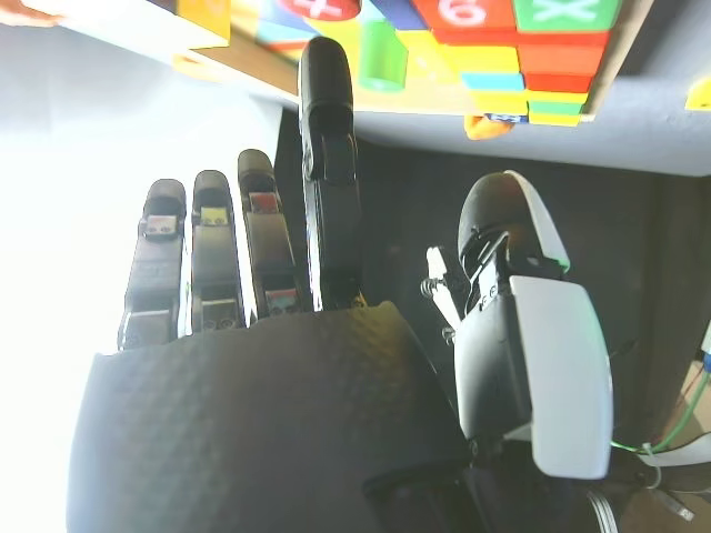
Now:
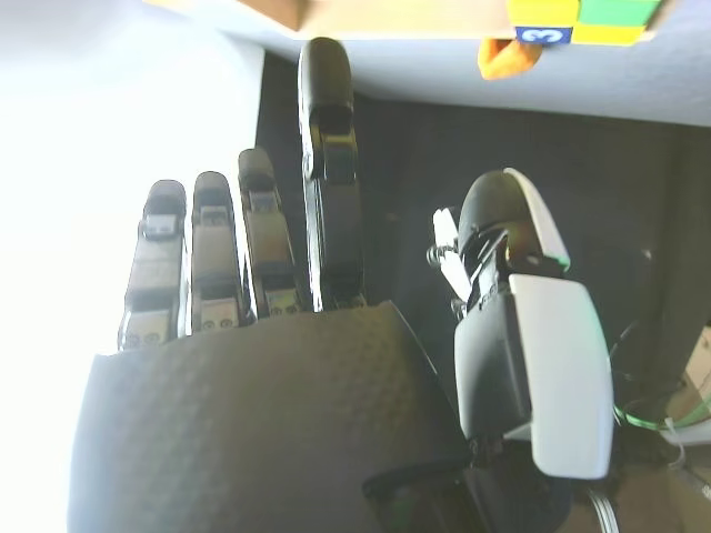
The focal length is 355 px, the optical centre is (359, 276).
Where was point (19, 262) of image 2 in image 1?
[61, 288]
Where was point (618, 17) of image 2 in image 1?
[558, 110]
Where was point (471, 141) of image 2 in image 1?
[467, 185]
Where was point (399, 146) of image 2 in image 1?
[401, 188]
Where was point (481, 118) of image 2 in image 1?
[476, 164]
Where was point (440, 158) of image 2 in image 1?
[438, 199]
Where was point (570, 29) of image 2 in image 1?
[525, 116]
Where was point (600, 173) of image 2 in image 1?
[586, 215]
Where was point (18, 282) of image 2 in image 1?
[59, 305]
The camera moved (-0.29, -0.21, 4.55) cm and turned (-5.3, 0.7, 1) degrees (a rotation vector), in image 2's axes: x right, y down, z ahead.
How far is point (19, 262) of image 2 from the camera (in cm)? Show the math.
Same point in image 1: (61, 288)
Lens distortion: too large to triangulate
Depth by eye ≈ 33.4 cm
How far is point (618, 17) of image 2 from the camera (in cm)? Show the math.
Same point in image 1: (558, 110)
Lens distortion: too large to triangulate
Depth by eye ≈ 15.2 cm
